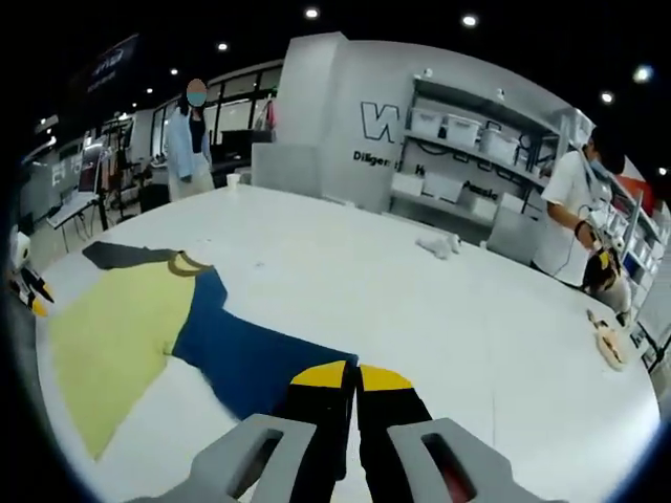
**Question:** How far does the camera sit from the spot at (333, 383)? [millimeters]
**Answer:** about 82 millimeters

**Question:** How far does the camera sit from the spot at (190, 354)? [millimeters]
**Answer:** about 227 millimeters

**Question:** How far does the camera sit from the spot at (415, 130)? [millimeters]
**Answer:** about 1609 millimeters

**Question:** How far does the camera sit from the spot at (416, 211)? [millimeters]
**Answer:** about 2222 millimeters

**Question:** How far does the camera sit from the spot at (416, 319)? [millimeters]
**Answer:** about 384 millimeters

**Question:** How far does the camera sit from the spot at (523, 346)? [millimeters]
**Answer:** about 334 millimeters

